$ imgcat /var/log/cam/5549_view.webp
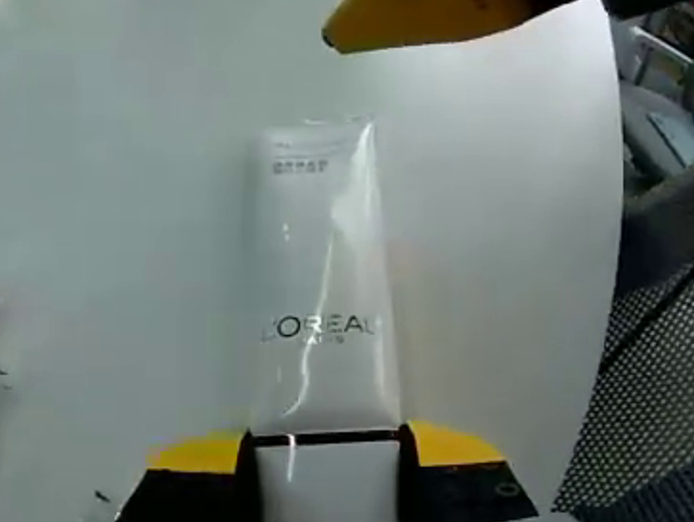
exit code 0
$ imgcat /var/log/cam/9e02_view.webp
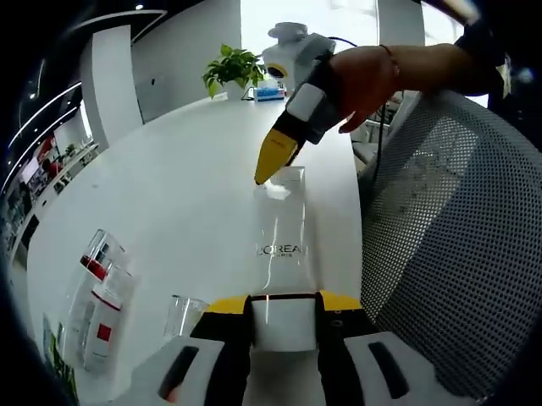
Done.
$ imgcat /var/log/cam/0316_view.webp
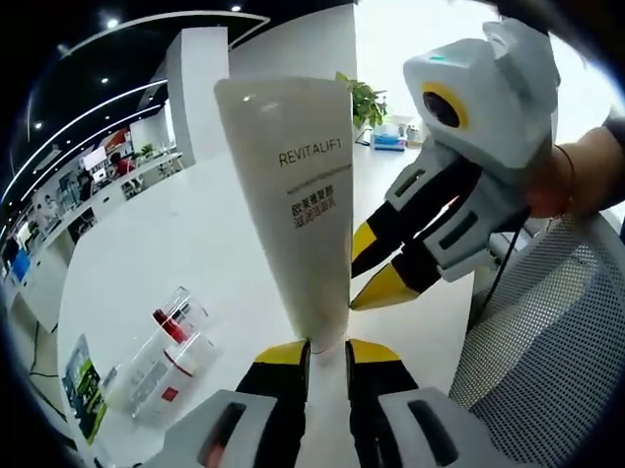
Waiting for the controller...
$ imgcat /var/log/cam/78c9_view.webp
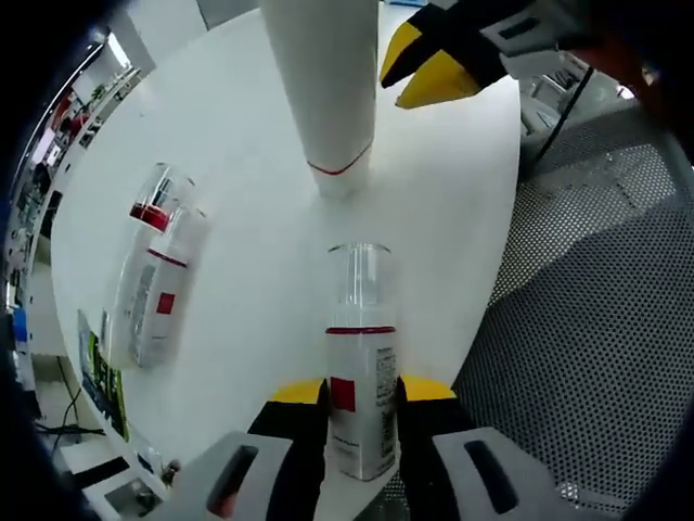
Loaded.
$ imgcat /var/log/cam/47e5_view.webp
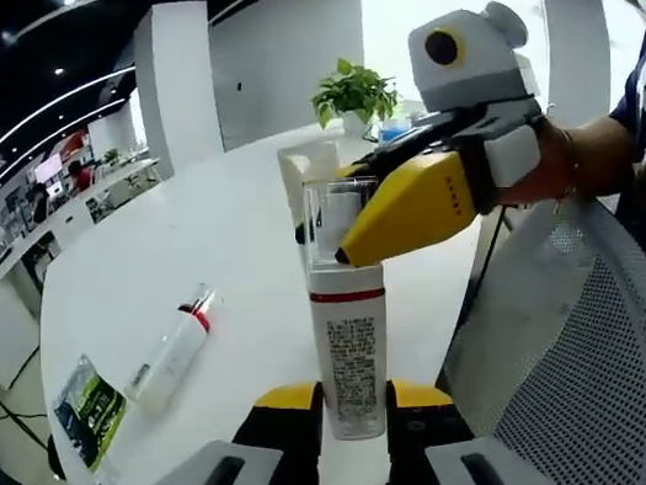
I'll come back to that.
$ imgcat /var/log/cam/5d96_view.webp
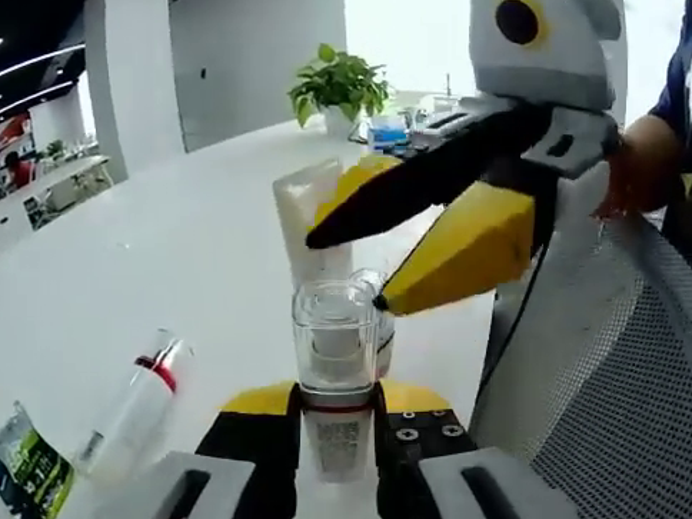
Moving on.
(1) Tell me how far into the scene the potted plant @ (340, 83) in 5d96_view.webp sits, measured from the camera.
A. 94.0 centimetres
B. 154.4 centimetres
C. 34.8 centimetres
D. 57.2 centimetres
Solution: A. 94.0 centimetres
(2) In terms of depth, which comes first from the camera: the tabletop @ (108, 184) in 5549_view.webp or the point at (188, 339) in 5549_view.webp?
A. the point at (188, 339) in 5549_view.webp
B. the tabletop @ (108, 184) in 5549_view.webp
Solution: A. the point at (188, 339) in 5549_view.webp
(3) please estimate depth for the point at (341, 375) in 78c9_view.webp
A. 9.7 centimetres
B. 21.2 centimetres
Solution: A. 9.7 centimetres
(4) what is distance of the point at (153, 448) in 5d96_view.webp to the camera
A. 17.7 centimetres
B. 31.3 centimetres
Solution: A. 17.7 centimetres
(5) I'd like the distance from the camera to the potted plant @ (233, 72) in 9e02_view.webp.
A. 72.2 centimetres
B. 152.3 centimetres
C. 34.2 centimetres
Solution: A. 72.2 centimetres
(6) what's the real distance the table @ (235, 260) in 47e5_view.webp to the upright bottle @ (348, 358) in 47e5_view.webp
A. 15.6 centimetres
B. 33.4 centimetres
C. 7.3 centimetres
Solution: B. 33.4 centimetres
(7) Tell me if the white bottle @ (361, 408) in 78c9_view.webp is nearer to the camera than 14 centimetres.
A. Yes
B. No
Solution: A. Yes
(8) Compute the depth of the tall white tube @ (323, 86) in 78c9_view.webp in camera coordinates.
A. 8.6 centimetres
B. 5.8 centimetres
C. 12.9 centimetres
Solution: B. 5.8 centimetres
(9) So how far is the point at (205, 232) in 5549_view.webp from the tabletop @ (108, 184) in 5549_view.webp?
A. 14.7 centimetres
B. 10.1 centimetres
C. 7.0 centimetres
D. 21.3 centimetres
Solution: C. 7.0 centimetres
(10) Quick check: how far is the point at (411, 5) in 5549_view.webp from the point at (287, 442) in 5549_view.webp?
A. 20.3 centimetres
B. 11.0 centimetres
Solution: B. 11.0 centimetres
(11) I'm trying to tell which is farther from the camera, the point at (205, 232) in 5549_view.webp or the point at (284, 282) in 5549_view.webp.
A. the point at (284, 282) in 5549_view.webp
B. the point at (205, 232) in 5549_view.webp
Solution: B. the point at (205, 232) in 5549_view.webp
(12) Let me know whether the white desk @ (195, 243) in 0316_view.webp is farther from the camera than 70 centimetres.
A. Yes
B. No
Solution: B. No
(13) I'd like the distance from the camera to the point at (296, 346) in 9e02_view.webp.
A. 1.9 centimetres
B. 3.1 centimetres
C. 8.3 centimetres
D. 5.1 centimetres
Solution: C. 8.3 centimetres
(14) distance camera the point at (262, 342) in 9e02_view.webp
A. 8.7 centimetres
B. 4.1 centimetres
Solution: A. 8.7 centimetres
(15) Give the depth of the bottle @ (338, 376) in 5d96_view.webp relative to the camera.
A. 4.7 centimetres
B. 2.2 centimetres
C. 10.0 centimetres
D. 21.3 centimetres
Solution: C. 10.0 centimetres
